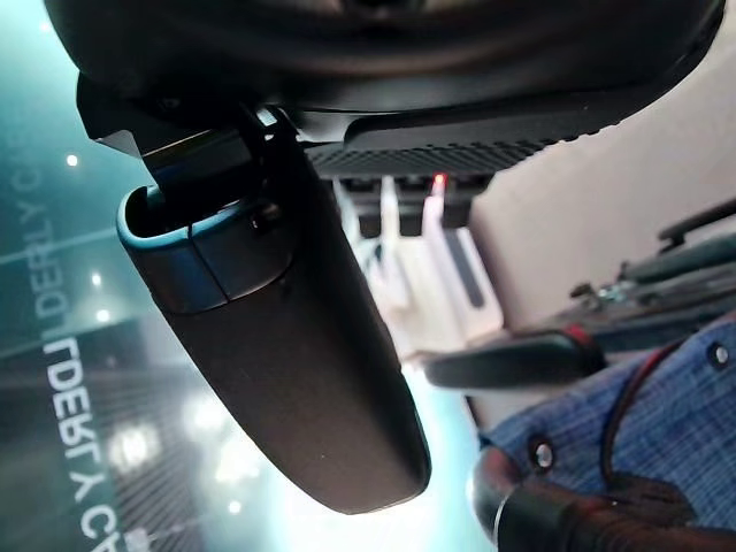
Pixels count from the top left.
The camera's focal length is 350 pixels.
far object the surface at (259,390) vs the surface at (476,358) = The surface at (476,358).
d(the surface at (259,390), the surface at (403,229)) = 10.6 cm.
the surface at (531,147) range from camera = 7.1 cm.
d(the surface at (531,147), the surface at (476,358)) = 29.0 cm.
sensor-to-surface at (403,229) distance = 15.7 cm.
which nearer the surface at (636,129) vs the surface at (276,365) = The surface at (276,365).
